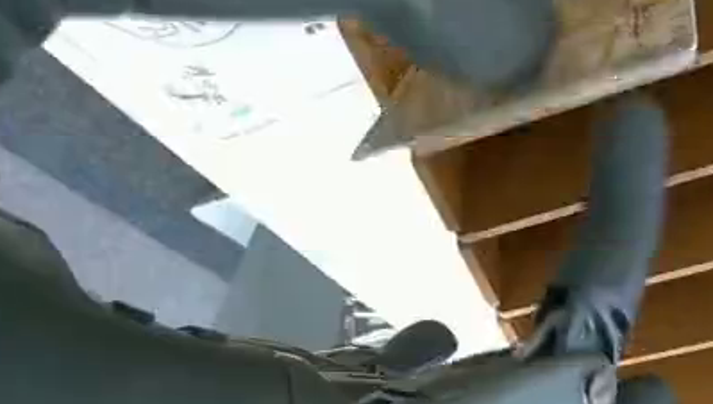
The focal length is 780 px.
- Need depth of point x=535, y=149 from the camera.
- 0.19 meters
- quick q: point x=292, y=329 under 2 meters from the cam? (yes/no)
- Yes
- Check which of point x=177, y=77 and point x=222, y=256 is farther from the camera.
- Point x=222, y=256
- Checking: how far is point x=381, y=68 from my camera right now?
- 0.17 meters
